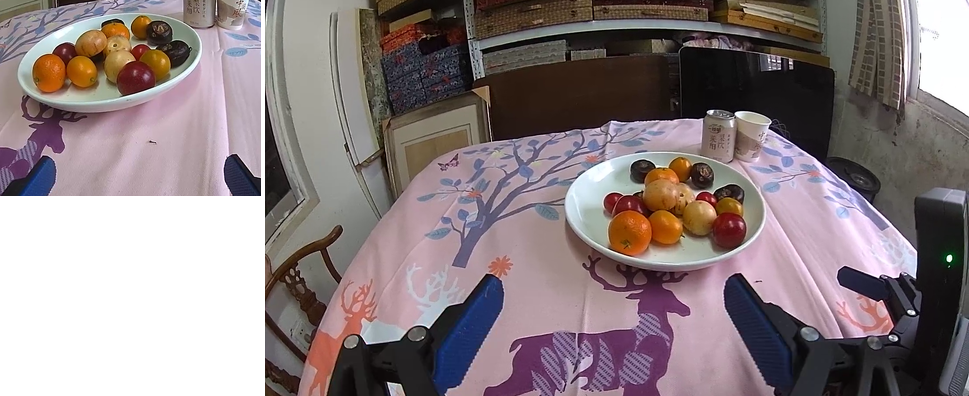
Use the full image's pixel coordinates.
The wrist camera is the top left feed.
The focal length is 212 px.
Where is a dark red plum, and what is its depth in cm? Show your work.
Position in the image: (136, 77)
Edge pixels: (116, 82), (153, 71)
Span in the image = √((153 - 116)² + (82 - 71)²) = 39 px
True span ≈ 3.9 cm
Distance = focal length · true span / span in the image = 212 · 3.9 / 39 = 21.2 cm
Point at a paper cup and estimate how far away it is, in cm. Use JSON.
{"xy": [233, 5], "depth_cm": 33.5}
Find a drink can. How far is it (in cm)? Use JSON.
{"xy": [199, 2], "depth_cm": 35.2}
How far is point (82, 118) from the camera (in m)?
0.226
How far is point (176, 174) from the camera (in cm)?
16.6
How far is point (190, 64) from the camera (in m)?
0.223
